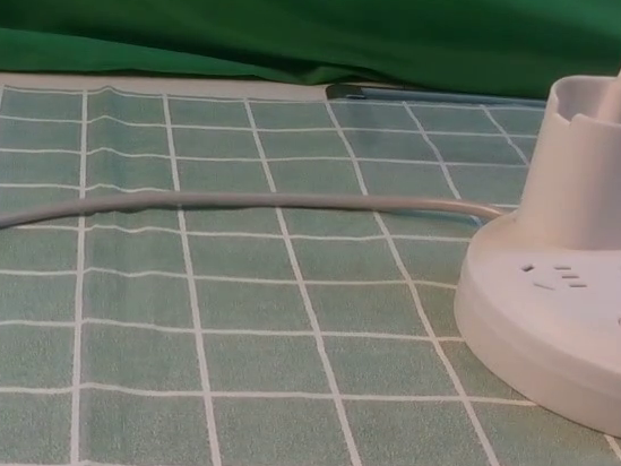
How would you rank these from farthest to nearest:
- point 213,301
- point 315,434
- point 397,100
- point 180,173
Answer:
1. point 397,100
2. point 180,173
3. point 213,301
4. point 315,434

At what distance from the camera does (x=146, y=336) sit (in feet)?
1.285

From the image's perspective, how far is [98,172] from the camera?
19.80 inches

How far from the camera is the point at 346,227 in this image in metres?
0.488

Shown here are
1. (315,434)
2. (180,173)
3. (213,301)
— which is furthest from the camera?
(180,173)

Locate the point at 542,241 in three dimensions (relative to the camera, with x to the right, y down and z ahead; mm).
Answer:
(94, 4, 437)

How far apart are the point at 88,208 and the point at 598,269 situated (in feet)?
0.728

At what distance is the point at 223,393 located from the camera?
36.9 centimetres

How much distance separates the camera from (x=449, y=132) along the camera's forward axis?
599mm

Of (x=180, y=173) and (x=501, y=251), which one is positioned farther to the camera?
(x=180, y=173)

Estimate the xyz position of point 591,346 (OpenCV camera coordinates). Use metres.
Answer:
(0.099, 0.041, 0.378)

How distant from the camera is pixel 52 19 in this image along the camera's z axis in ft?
2.068

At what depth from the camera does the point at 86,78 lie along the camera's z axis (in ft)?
1.977

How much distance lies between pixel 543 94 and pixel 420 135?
0.107 meters

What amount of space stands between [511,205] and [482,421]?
176 millimetres

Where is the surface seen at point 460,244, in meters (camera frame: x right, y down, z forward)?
(0.069, 0.006, 0.487)

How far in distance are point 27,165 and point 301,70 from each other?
0.688 feet

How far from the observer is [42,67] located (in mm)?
604

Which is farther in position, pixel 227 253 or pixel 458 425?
pixel 227 253

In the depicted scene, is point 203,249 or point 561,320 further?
point 203,249

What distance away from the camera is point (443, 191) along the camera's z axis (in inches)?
21.07

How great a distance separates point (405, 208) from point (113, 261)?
15.3 centimetres

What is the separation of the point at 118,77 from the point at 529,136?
0.795ft
